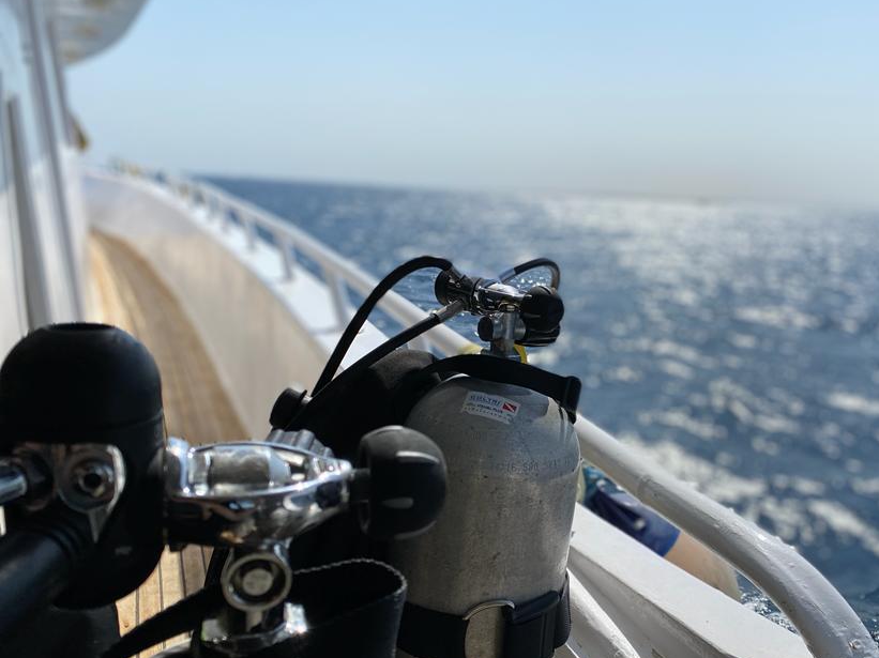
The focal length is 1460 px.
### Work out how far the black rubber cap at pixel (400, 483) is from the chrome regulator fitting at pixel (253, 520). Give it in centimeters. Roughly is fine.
about 7cm

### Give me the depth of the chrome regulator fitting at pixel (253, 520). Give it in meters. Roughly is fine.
about 0.64m

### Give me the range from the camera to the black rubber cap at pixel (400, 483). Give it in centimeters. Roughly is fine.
about 65cm

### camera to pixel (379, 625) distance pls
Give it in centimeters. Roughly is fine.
about 71cm

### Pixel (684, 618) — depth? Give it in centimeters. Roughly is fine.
about 105cm

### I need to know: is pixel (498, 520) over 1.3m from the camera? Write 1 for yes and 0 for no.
0

